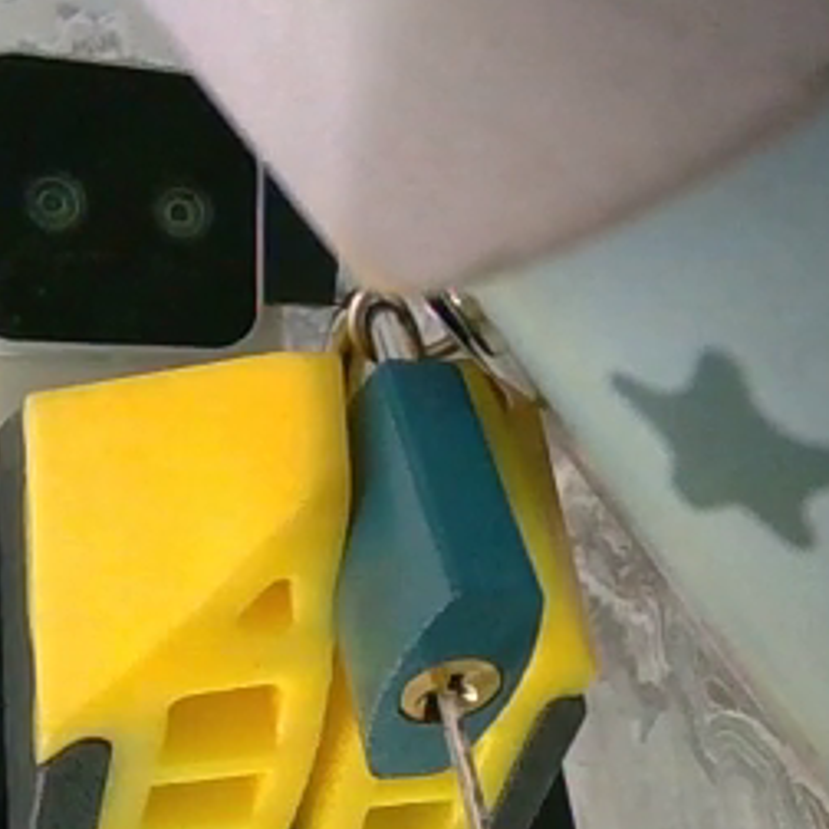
* **length (the small dark teal metal padlock at pixel (x=439, y=600)) (centimetres):** 3.4
* **distance camera to the small dark teal metal padlock at pixel (x=439, y=600) (centimetres):** 9.4
